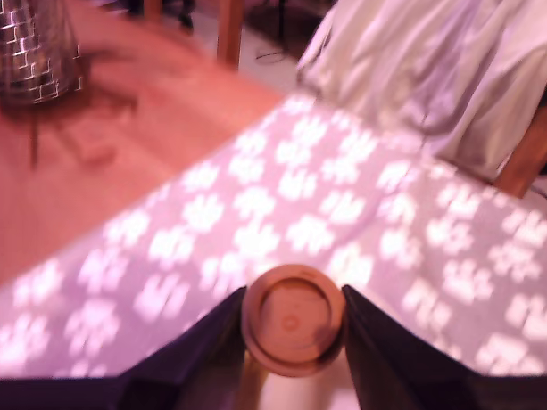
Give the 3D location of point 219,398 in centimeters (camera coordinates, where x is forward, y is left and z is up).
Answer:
(9.2, 1.2, -4.5)

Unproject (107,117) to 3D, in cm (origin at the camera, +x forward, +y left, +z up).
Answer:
(42.2, 17.2, 9.1)

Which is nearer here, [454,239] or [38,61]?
[454,239]

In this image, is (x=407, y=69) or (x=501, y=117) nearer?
(x=501, y=117)

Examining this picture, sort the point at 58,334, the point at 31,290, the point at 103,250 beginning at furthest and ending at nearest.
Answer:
1. the point at 103,250
2. the point at 31,290
3. the point at 58,334

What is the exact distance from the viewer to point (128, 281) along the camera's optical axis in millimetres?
275

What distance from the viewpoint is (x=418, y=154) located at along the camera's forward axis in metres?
0.365

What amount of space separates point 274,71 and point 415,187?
6.195 feet

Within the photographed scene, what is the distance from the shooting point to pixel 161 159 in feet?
1.225

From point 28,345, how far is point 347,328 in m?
0.218

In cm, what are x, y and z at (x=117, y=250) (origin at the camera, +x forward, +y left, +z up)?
(29.4, 11.3, -3.3)

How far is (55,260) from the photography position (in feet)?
0.946

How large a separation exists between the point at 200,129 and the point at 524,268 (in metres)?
0.304

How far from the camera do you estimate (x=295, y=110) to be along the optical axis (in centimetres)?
41.9

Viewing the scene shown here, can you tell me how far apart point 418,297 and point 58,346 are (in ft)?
0.732

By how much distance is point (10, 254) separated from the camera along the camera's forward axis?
0.294 meters

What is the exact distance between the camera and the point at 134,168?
364 millimetres

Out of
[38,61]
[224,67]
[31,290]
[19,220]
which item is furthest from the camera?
[224,67]

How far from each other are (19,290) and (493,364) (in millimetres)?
303

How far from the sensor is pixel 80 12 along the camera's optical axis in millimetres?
626

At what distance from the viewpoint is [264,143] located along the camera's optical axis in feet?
1.264

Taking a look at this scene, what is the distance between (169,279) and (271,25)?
8.216 ft

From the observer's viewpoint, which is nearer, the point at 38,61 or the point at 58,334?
the point at 58,334
